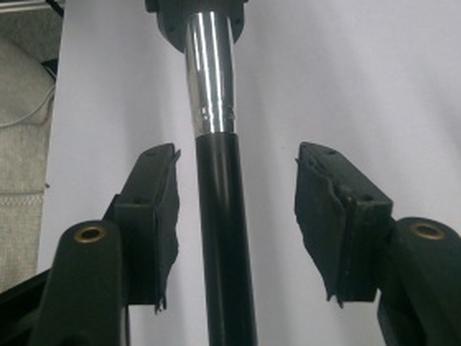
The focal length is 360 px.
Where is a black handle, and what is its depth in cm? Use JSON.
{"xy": [223, 218], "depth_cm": 12.1}
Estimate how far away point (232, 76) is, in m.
0.138
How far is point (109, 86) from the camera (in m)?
0.245
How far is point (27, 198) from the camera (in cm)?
24.2
